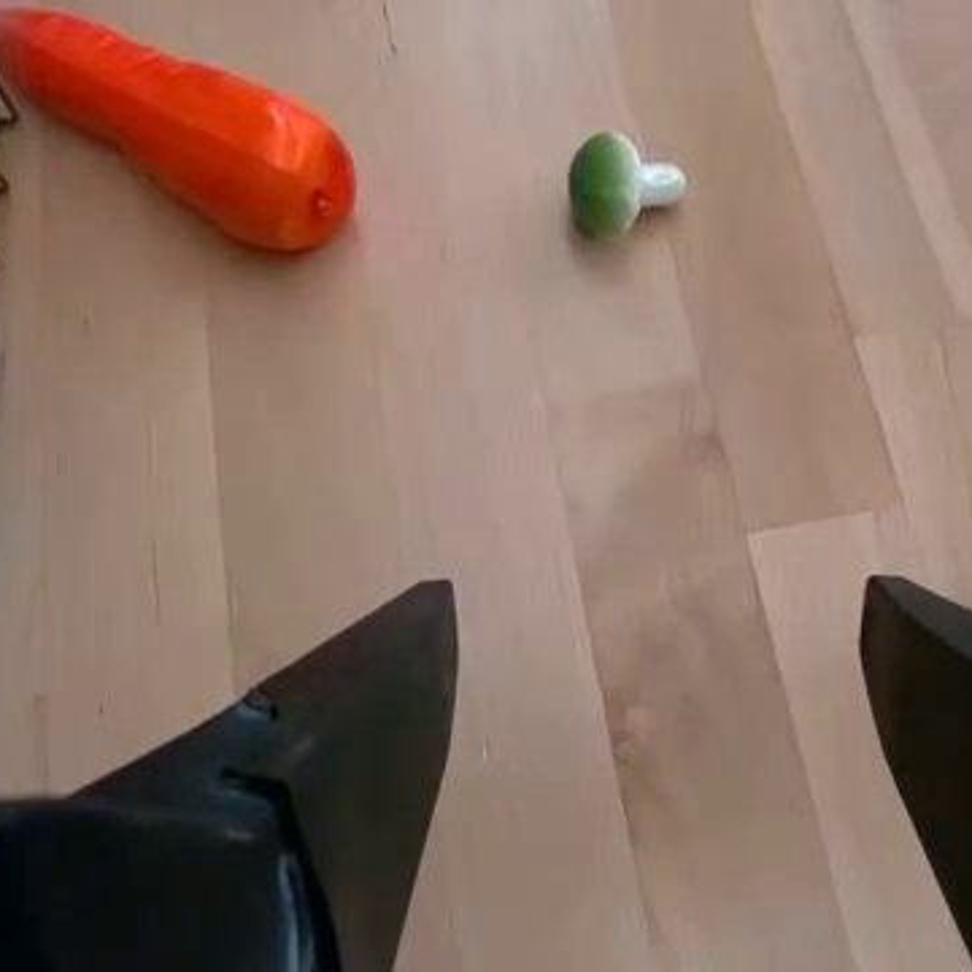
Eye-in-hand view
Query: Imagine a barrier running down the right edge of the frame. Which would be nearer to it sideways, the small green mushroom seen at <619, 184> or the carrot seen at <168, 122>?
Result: The small green mushroom
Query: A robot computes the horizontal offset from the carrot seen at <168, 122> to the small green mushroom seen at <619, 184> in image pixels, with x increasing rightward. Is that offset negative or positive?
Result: Positive
